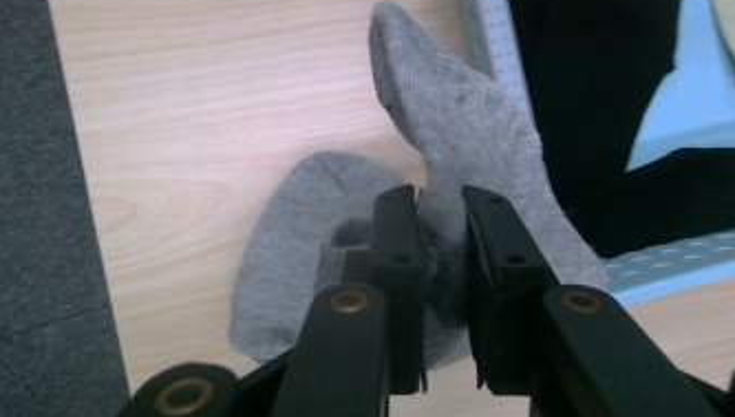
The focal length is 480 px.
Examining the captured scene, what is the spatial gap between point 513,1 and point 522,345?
0.211 meters

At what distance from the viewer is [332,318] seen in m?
0.068

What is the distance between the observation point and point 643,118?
0.265m

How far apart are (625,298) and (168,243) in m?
0.223

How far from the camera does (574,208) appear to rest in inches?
9.84

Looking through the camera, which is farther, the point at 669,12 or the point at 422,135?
the point at 669,12

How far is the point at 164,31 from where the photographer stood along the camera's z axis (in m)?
0.255

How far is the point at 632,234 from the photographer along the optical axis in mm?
236

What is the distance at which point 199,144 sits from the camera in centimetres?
25.9

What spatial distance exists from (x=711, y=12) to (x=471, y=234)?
27.8 cm

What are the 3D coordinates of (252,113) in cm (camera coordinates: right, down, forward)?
(-6.1, -5.1, 26.0)

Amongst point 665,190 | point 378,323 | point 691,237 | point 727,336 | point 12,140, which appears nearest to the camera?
point 378,323

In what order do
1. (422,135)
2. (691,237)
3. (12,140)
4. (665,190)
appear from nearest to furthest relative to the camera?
(422,135)
(691,237)
(665,190)
(12,140)

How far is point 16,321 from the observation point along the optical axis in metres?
0.924

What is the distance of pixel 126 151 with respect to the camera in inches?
10.16

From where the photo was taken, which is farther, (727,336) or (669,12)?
(727,336)

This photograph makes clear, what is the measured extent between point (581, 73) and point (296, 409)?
0.256 meters

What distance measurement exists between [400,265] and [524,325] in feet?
0.074

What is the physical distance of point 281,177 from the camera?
0.860 feet

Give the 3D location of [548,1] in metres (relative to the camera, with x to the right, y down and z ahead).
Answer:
(0.095, -0.108, 0.242)

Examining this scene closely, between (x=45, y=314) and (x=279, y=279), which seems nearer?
(x=279, y=279)

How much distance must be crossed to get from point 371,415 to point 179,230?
23.3 centimetres

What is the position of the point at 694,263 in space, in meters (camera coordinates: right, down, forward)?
(0.140, 0.024, 0.197)
